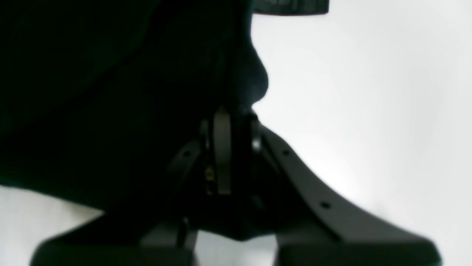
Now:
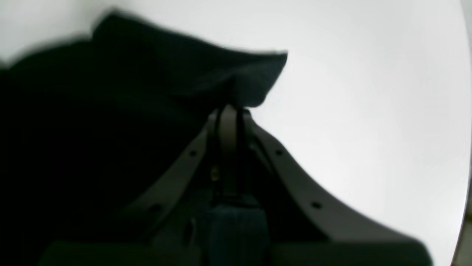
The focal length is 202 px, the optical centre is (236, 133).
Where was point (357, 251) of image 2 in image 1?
on the gripper
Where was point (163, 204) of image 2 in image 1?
on the gripper
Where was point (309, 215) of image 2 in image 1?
on the gripper
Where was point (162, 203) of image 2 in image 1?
on the gripper
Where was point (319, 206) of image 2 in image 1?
on the gripper
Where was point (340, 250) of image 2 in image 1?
on the gripper
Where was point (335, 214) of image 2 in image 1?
on the gripper
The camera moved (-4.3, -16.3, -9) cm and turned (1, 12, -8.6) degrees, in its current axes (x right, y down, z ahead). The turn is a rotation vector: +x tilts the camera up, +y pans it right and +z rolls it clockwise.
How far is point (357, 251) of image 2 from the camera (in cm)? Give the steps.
Same point in image 1: it moves with the camera, so can't triangulate
Depth ≈ 3.9 cm
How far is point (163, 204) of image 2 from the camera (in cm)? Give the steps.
Same point in image 1: it moves with the camera, so can't triangulate
Depth ≈ 5.8 cm
